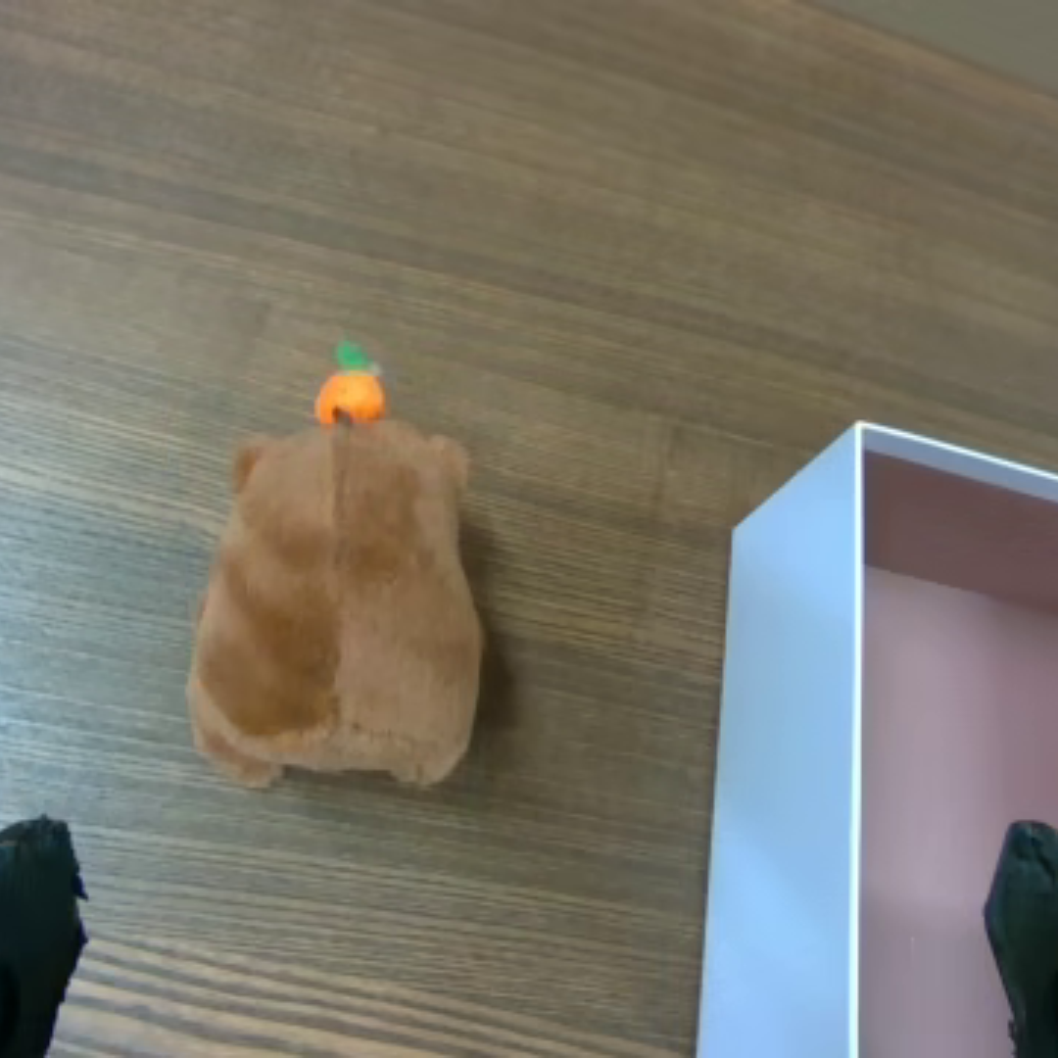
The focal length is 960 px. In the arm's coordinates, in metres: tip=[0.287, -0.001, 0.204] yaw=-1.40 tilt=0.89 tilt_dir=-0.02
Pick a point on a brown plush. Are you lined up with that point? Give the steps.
Brown plush: at (333, 689)
Where the gripper would land, going straight down: (367, 917)
Gap right in the image ≈ -0.017 m
Gap up in the image ≈ 0.052 m
Image right, in the arm's axes = (cos(yaw), sin(yaw)) = (cos(-1.40), sin(-1.40)) = (0.170, -0.985)
Image up, in the arm's axes = (-sin(yaw), cos(yaw)) = (0.985, 0.170)
Move = gap right * image right + gap up * image up = -0.017 * (0.170, -0.985) + 0.052 * (0.985, 0.170) = (0.048, 0.026) m
Goal = tip + move = (0.287, -0.001) + (0.048, 0.026) = (0.335, 0.025) m
Distance to move = sqrt(0.048^2 + 0.026^2) = 0.055 m
Lined up (within 0.02 m)? 0.055 >= 0.02, so no
